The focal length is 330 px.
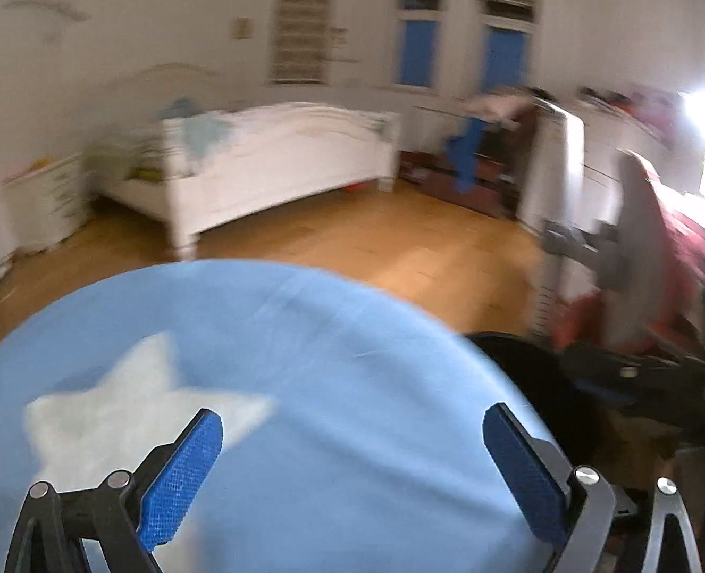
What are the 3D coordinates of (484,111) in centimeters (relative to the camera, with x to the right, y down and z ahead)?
(102.5, -140.2, 218.5)

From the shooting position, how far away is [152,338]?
0.816 ft

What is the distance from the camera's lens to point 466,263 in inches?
67.83

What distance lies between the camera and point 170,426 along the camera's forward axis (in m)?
0.18

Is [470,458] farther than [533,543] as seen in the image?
Yes

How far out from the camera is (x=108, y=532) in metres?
0.04

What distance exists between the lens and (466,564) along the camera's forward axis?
0.395ft

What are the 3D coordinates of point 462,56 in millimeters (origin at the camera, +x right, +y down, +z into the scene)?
(1139, -2466, 2708)

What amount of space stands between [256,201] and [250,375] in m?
1.60

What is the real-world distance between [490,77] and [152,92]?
10.927 feet

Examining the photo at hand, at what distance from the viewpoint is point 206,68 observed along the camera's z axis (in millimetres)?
2704

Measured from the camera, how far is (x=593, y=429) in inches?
13.39

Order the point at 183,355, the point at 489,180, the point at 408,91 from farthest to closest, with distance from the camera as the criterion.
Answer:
1. the point at 408,91
2. the point at 489,180
3. the point at 183,355

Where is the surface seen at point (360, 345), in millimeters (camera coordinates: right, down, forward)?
(6, 47, 263)

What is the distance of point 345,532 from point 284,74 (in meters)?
4.31

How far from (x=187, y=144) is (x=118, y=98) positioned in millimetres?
2091

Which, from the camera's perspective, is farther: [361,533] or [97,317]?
[97,317]

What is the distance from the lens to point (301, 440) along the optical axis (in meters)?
0.19

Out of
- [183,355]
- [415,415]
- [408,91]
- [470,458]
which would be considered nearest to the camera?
[470,458]

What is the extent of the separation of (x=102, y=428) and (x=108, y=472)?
0.126 feet

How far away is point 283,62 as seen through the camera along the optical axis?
3.26 meters

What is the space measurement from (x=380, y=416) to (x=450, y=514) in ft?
0.27

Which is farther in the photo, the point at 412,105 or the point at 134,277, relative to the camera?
the point at 412,105
